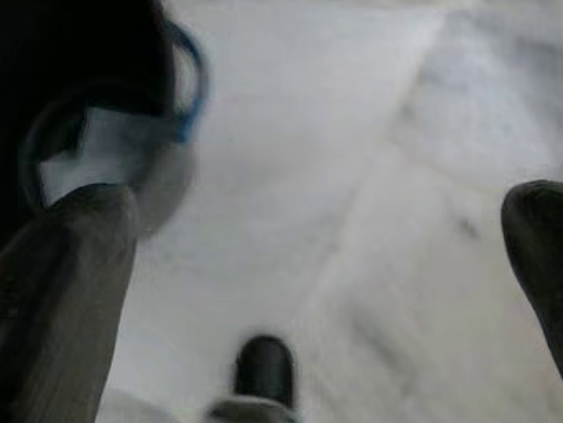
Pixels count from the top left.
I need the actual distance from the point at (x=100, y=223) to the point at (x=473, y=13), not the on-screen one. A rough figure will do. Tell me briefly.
It's about 71 cm.
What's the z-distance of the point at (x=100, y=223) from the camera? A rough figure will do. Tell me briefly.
Its depth is about 8 cm.
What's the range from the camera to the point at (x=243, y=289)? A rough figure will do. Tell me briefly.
67 cm from the camera.
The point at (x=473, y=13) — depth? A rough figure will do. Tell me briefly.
The camera is 70 cm from the point at (x=473, y=13).
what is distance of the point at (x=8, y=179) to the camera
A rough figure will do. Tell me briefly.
I'd say 63 cm.
